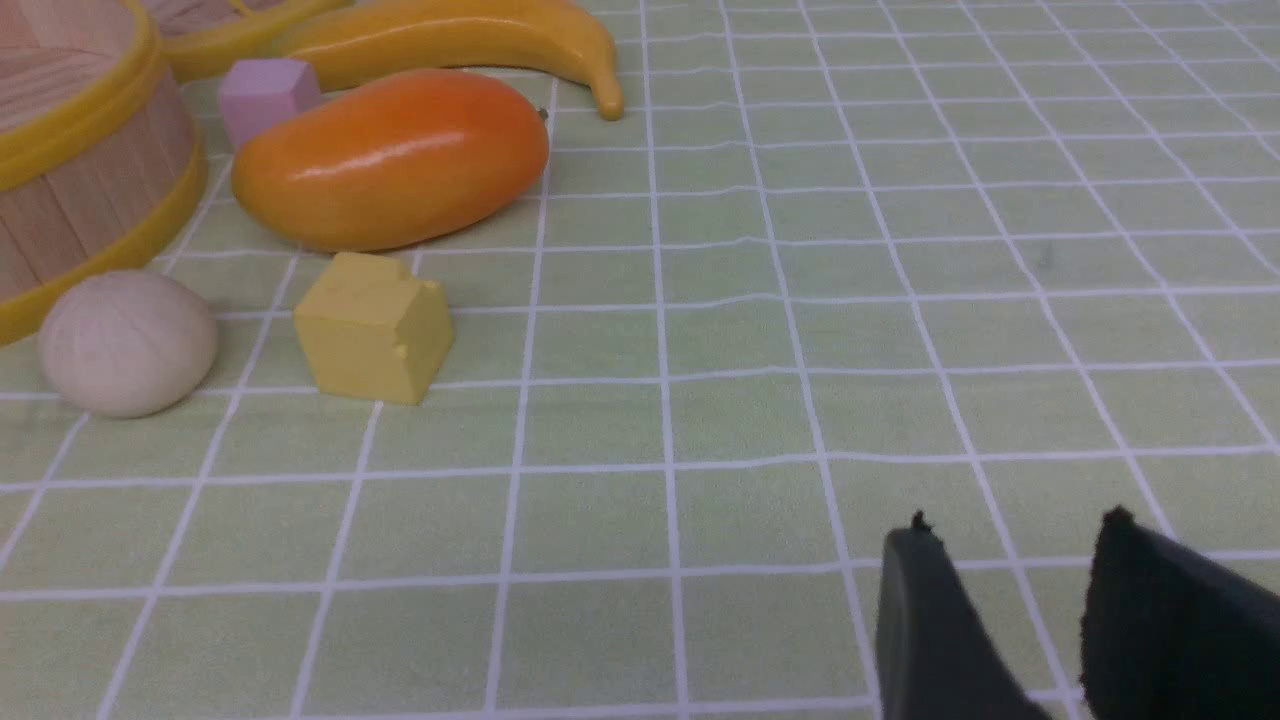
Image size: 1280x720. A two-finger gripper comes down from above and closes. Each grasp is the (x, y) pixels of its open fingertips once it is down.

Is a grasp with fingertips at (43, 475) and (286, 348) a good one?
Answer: No

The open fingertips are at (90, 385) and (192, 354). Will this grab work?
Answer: No

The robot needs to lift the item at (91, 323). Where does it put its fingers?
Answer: [[18, 423], [254, 309]]

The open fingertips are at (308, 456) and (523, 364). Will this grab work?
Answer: No

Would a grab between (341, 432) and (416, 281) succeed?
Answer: Yes

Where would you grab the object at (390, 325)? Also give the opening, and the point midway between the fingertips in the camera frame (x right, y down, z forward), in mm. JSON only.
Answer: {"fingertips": [[273, 389], [477, 308]], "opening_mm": 74, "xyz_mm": [-96, -10, 314]}

